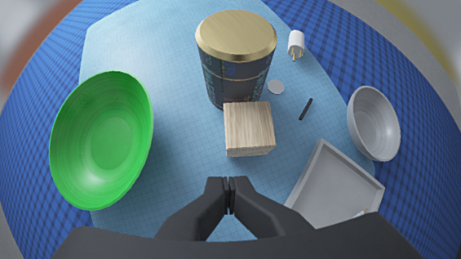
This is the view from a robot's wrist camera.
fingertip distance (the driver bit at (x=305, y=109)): 175 mm
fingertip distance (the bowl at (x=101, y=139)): 218 mm
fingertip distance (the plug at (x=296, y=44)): 239 mm
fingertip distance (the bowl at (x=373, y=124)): 274 mm
